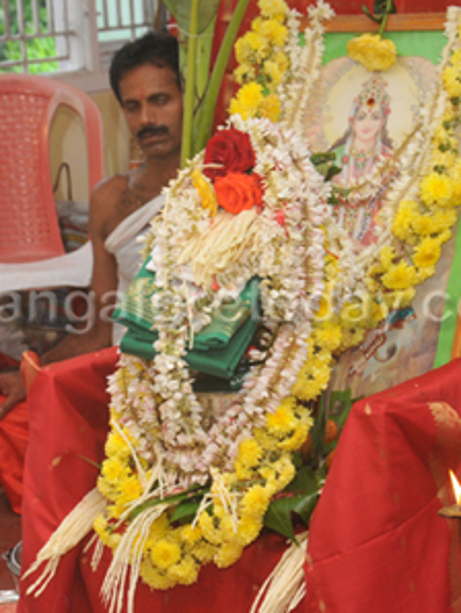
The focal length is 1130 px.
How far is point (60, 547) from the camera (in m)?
2.094
